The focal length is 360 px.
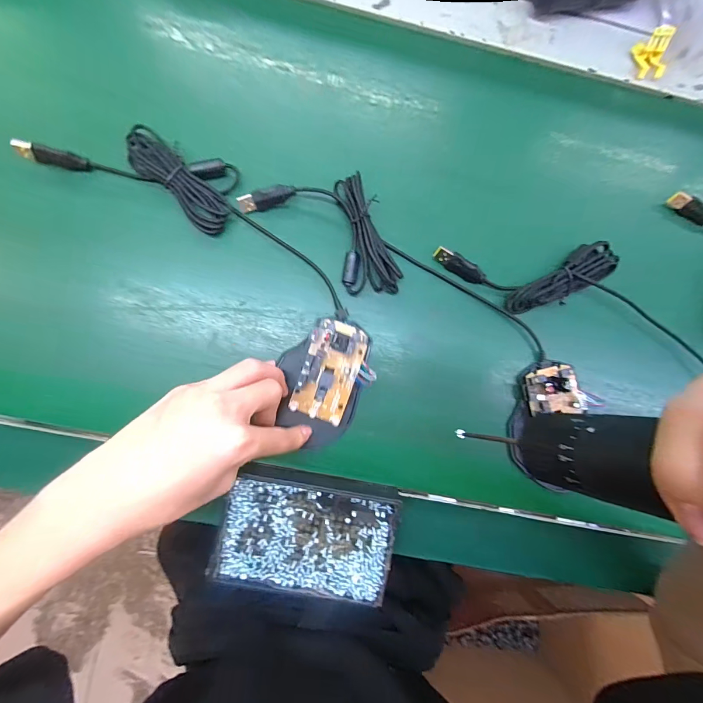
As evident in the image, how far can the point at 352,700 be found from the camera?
0.28 m

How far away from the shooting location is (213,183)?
0.30 m

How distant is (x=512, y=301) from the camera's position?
305mm

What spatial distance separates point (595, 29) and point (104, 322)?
1.16 metres

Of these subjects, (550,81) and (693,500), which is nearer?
(693,500)

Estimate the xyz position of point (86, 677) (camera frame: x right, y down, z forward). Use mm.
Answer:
(-697, 855, 939)

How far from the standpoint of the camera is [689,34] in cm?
31.4

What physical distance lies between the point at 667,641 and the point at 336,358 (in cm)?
34.8

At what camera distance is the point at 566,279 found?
30.2cm

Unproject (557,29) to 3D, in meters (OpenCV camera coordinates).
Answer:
(0.190, -0.296, 0.331)

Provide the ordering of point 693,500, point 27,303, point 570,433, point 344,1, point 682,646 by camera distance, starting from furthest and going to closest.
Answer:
point 27,303, point 344,1, point 682,646, point 570,433, point 693,500

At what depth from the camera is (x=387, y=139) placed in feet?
1.05

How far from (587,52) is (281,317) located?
1.224ft

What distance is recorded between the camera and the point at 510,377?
0.32m

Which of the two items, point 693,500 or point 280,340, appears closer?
point 693,500

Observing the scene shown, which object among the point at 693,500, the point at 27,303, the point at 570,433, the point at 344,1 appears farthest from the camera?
the point at 27,303

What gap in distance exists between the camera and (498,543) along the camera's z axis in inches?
12.38

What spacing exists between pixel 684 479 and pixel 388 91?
347 mm

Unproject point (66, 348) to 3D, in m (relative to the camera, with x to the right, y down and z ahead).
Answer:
(-0.758, -0.007, 0.954)

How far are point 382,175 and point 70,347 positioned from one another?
1014 millimetres

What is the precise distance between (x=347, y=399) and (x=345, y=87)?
270 millimetres

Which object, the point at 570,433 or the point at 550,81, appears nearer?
the point at 570,433

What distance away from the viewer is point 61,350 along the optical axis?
944 millimetres
